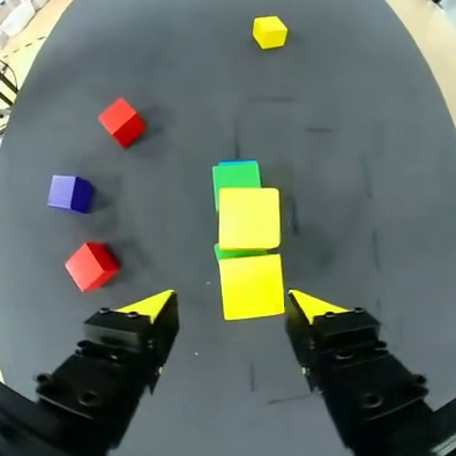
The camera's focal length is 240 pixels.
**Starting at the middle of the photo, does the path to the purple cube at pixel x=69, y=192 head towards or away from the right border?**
away from

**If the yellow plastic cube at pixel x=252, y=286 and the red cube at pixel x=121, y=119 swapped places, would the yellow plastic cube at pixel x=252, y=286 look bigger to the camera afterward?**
no

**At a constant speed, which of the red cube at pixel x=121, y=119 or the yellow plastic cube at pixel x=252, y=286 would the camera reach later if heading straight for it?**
the red cube

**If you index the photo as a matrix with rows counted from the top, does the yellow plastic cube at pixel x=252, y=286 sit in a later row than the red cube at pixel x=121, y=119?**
yes

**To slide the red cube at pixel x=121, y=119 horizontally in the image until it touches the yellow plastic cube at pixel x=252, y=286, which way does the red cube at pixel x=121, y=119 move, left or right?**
right

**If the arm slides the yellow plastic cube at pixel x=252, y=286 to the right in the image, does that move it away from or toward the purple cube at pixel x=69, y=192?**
away from

